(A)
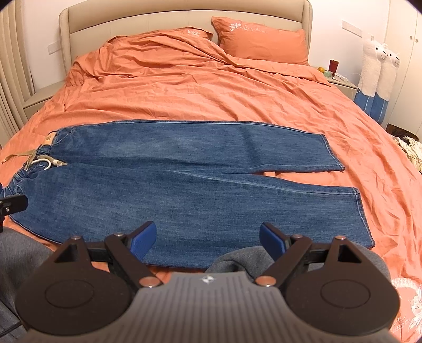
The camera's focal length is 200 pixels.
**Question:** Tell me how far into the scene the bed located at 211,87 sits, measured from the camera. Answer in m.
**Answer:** 0.694

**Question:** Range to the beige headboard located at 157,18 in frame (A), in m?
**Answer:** 0.934

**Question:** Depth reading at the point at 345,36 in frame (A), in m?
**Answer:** 1.053

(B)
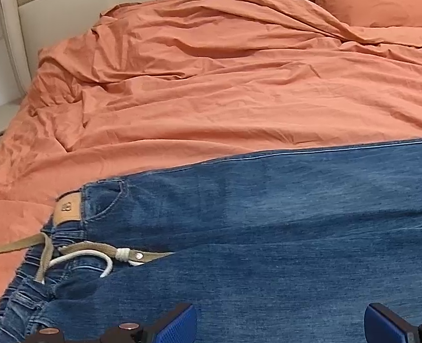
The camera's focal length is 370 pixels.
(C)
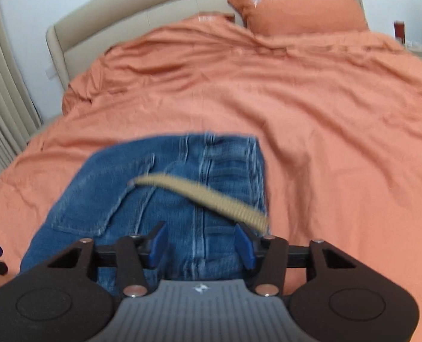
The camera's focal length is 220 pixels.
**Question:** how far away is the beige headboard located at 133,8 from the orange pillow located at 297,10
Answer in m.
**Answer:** 0.814

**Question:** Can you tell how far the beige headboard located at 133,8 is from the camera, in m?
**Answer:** 0.898

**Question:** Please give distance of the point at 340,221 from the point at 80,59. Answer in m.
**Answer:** 1.428

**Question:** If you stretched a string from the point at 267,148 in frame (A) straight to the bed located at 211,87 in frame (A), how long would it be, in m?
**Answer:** 0.383

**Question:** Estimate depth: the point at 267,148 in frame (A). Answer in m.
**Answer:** 0.458

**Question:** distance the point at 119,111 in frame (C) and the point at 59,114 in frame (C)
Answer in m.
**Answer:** 1.230

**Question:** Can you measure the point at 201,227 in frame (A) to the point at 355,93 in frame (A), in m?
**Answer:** 1.758

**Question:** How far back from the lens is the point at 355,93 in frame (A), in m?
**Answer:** 1.237

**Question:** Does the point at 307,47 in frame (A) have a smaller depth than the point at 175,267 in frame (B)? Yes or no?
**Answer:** no

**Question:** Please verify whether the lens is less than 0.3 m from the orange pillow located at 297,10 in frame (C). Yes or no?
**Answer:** no

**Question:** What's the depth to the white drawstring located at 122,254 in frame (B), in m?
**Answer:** 0.384

